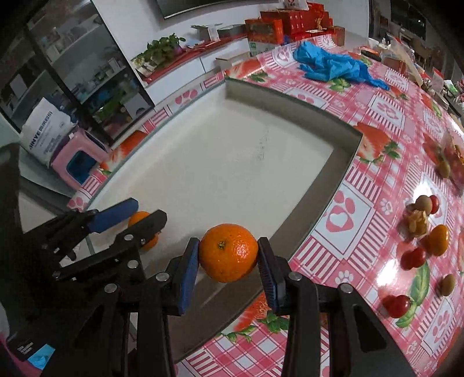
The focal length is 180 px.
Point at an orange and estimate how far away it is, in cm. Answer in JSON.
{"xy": [228, 250], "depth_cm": 9.8}
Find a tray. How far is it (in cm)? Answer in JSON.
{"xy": [252, 156], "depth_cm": 19.3}
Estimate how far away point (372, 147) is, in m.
0.167
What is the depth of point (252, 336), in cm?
11.9
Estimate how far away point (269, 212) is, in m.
0.162
